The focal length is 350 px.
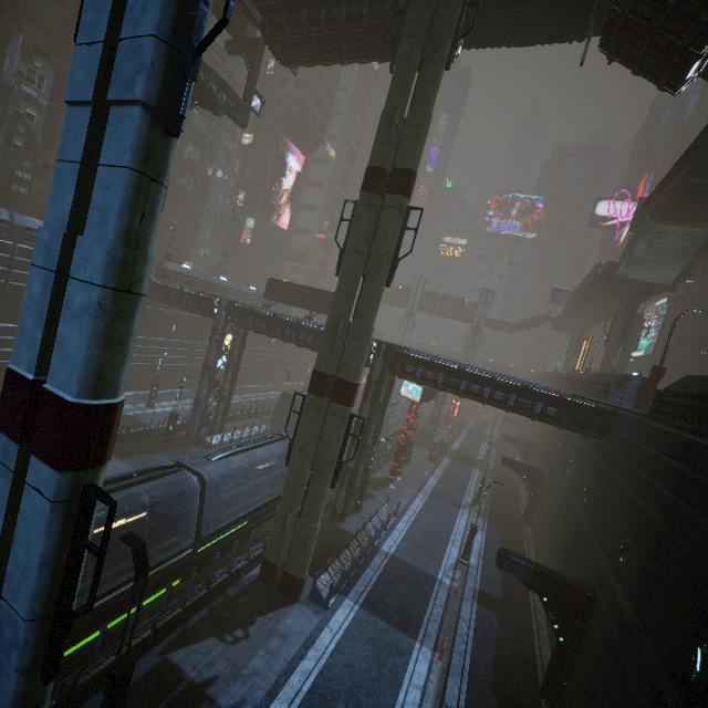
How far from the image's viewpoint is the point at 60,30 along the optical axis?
3294 cm

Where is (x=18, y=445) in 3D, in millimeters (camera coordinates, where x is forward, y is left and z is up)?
(5852, 5550, -1509)

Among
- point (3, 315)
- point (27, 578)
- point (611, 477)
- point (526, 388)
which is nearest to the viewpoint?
point (27, 578)

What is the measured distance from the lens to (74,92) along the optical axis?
565 centimetres

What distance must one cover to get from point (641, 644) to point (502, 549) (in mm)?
5503

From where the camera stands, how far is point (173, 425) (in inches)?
1083

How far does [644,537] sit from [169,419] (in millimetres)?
28231

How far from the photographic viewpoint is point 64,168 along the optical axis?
18.9 ft

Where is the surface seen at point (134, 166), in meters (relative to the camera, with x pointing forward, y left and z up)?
(5.18, 3.21, 2.74)

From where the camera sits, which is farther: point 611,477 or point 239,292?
point 239,292

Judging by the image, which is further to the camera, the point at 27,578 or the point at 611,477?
the point at 611,477

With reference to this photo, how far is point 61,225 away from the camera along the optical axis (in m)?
5.72

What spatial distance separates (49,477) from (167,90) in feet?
20.0

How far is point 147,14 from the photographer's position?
502cm

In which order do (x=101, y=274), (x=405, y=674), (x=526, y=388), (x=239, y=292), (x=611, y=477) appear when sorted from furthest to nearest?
(x=239, y=292) > (x=526, y=388) > (x=611, y=477) > (x=405, y=674) > (x=101, y=274)

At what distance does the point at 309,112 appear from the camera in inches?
2424

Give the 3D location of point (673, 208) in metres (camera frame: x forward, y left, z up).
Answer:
(24.48, -22.07, 10.06)

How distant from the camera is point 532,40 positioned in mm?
18328

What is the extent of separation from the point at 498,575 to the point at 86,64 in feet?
91.4

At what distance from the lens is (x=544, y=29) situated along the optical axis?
692 inches

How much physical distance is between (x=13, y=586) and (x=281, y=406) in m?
28.7

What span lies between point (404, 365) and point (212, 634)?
51.0ft

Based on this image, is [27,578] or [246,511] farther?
[246,511]
